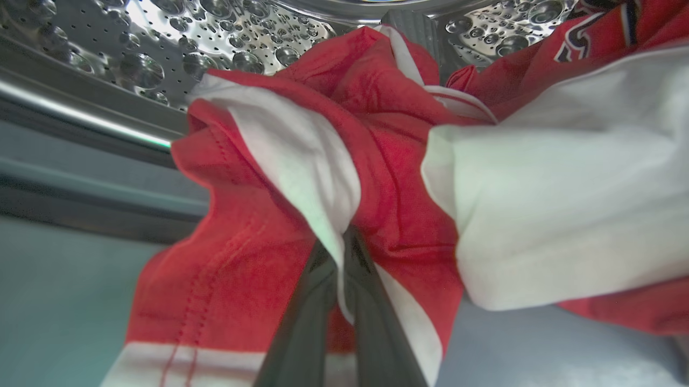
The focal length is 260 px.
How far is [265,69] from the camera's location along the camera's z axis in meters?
0.23

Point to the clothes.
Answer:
(387, 161)

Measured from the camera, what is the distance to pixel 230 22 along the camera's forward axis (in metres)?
0.23

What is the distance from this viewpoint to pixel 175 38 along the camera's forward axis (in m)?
0.20

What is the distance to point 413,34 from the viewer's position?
0.765ft

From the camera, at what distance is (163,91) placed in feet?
0.60

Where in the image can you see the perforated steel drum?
[161,43]

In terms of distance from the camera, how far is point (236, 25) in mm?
231
